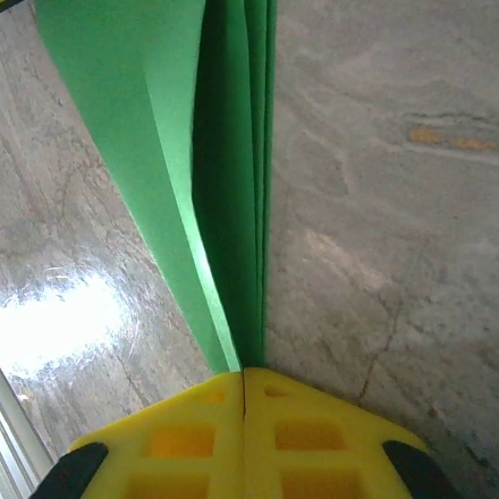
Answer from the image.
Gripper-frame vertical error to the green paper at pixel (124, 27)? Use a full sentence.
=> The up/down offset of the green paper at pixel (124, 27) from the tool axis, in the gripper frame, is 7.0 centimetres up.
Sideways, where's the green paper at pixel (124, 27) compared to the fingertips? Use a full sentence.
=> To be in line with the green paper at pixel (124, 27), the fingertips should slide 2.8 centimetres left.
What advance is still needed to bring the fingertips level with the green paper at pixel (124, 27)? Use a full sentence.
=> Counting only the direction the gripper points, the green paper at pixel (124, 27) is ahead of the jaw tips by 4.5 centimetres.
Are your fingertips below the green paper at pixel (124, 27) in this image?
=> Yes.
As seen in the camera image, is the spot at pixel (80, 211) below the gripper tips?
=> No.
